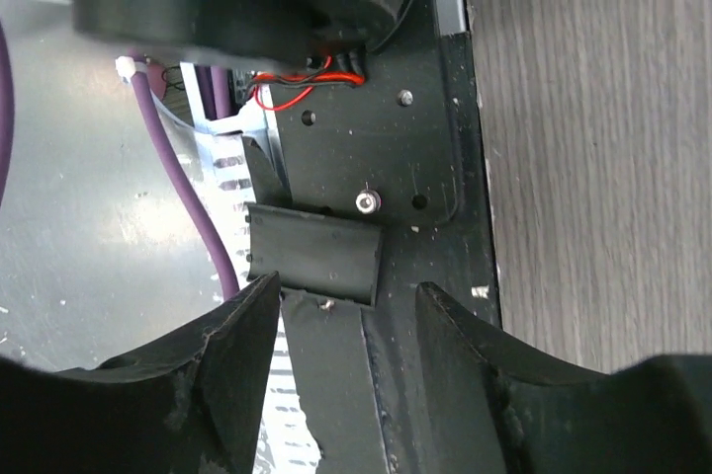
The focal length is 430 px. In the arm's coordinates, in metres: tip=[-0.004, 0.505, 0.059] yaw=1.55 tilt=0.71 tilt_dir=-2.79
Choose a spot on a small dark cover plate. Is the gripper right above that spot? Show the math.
Small dark cover plate: at (321, 249)
Going straight down, the gripper lands at: (368, 264)
Error right in the picture ≈ -0.021 m
Error up in the picture ≈ 0.004 m
Picture right, in the arm's axes = (cos(yaw), sin(yaw)) = (cos(1.55), sin(1.55)) = (0.021, 1.000)
Picture up, in the arm's axes = (-sin(yaw), cos(yaw)) = (-1.000, 0.021)
Move = error right × picture right + error up × picture up = -0.021 × (0.021, 1.000) + 0.004 × (-1.000, 0.021) = (-0.004, -0.021) m
Target = tip + move = (-0.004, 0.505) + (-0.004, -0.021) = (-0.008, 0.484) m
Length of the move = √((-0.004)² + (-0.021)²) = 0.021 m
Lined up (within 0.02 m)? 0.021 ≥ 0.02, so no
